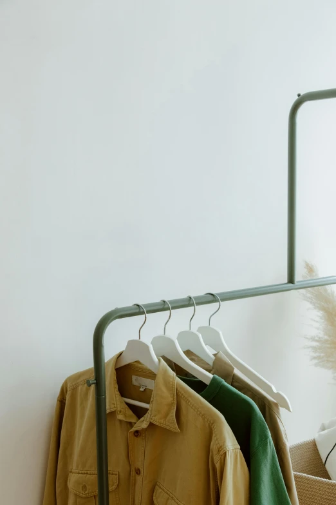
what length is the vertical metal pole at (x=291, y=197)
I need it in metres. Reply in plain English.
Around 0.46 m long.
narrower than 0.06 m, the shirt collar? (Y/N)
N
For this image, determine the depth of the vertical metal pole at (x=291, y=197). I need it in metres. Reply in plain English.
Roughly 2.01 m.
